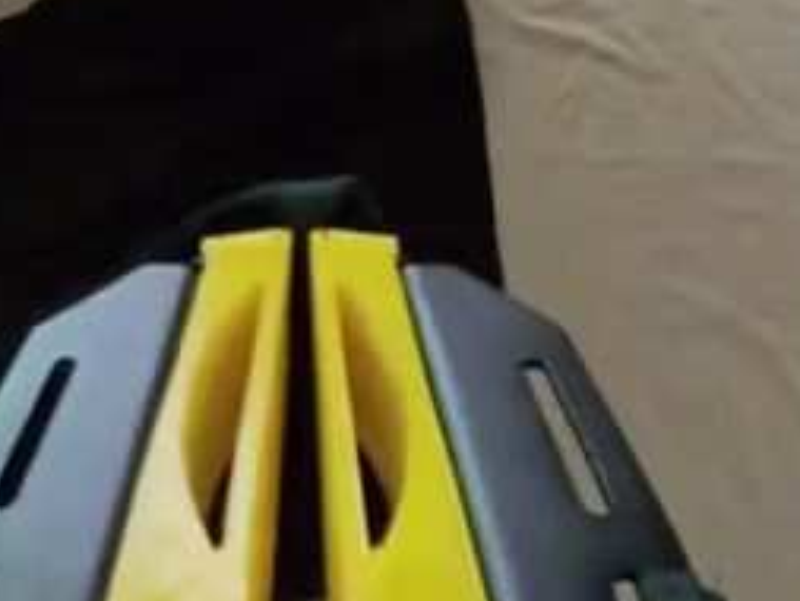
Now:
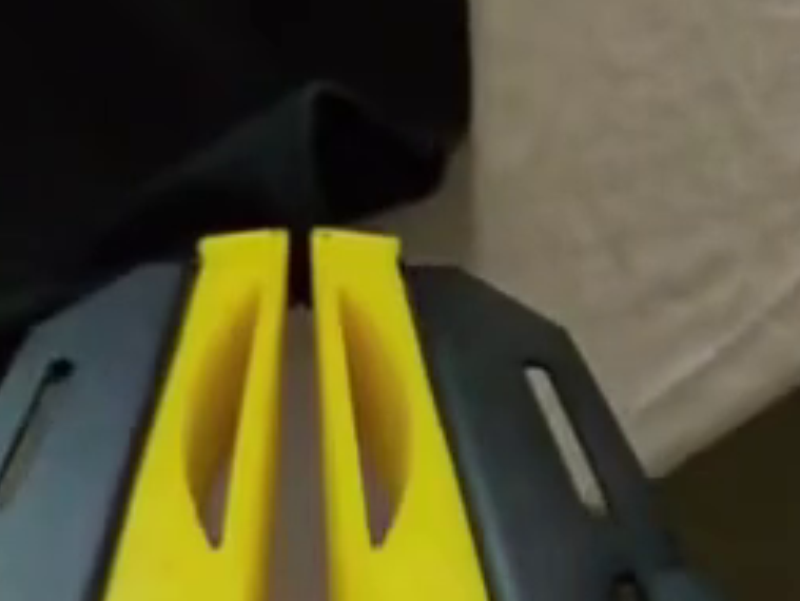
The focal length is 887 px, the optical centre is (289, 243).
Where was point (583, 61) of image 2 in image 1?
out of view
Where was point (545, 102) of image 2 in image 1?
out of view
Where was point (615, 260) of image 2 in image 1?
out of view
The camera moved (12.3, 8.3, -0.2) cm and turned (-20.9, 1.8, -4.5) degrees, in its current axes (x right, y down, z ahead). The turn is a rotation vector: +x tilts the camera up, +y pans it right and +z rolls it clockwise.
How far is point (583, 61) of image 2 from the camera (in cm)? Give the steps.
Same point in image 1: out of view, so can't triangulate
Depth by eye ~ 30.1 cm
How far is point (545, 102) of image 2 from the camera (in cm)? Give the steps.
Same point in image 1: out of view, so can't triangulate
Depth by eye ~ 30.3 cm
